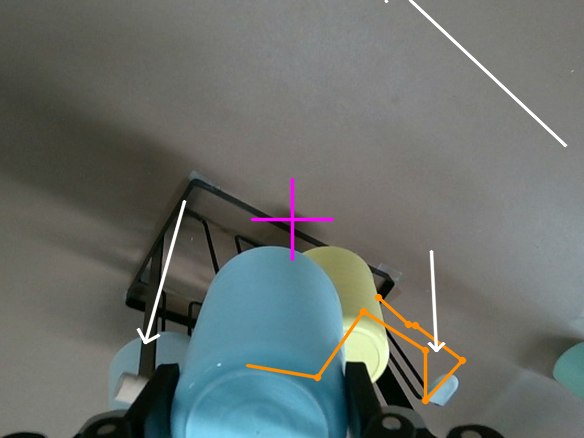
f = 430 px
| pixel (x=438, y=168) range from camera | 40.5 cm |
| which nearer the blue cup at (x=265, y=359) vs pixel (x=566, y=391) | The blue cup at (x=265, y=359) |
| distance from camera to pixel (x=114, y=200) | 34.6 cm |
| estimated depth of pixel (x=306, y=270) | 19.0 cm |
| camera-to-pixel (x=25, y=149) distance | 31.4 cm |
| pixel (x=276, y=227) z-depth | 39.0 cm |
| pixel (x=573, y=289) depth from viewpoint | 52.5 cm |
